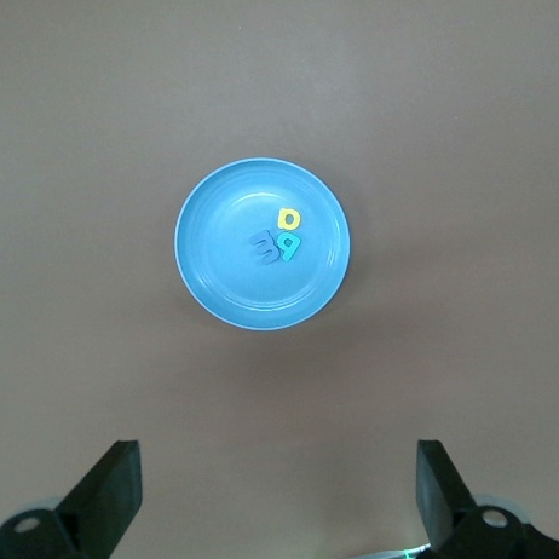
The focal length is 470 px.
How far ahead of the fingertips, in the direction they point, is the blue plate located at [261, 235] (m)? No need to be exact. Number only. 0.39
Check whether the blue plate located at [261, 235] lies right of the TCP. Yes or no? No.
